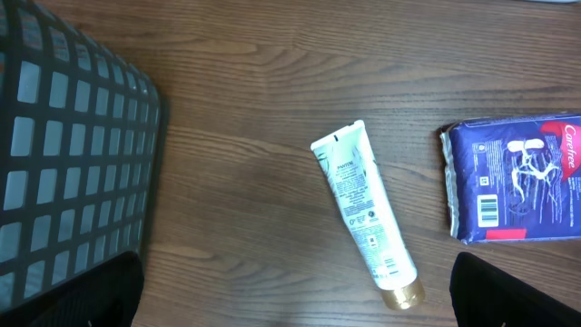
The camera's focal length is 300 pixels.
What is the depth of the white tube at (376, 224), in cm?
33.6
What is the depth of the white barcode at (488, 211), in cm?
30.9
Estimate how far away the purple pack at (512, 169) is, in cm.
30.7
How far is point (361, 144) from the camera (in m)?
0.332
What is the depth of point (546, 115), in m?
0.294
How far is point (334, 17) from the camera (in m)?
0.372
